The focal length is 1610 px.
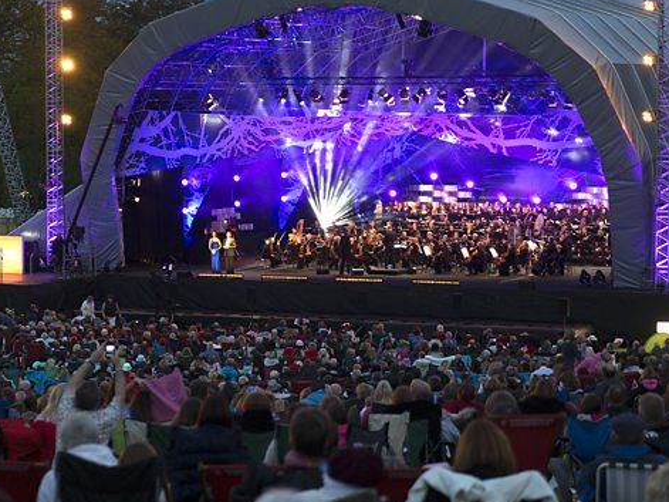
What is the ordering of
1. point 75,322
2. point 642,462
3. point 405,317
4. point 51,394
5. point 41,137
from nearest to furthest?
point 642,462 < point 51,394 < point 75,322 < point 405,317 < point 41,137

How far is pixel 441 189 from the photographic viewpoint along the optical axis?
42.6 m

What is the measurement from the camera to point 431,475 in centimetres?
615

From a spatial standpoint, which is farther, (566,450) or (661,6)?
(661,6)

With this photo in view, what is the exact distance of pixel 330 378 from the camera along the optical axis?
15553 mm

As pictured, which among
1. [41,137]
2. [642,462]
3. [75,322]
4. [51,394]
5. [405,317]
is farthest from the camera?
[41,137]

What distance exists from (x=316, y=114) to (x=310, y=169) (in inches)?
174

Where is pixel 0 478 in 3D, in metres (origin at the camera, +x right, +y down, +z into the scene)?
(-1.71, 1.16, 8.22)

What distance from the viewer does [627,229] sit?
31.3 meters

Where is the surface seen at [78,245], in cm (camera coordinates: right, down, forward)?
(-582, -13, 3668)

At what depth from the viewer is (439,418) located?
10.7 metres

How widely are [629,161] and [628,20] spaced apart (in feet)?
39.4

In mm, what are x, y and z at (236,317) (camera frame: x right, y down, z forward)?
(-2028, 1381, 33340)

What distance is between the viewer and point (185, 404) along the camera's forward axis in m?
9.84

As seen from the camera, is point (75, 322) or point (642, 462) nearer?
point (642, 462)

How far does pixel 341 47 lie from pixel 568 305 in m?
8.40

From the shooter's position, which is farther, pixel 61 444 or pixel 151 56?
pixel 151 56

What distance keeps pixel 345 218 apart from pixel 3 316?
17.1 meters

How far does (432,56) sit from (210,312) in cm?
759

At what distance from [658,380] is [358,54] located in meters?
22.0

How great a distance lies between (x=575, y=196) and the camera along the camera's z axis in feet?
137

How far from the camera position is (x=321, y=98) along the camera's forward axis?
36312mm

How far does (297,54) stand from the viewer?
35657 mm
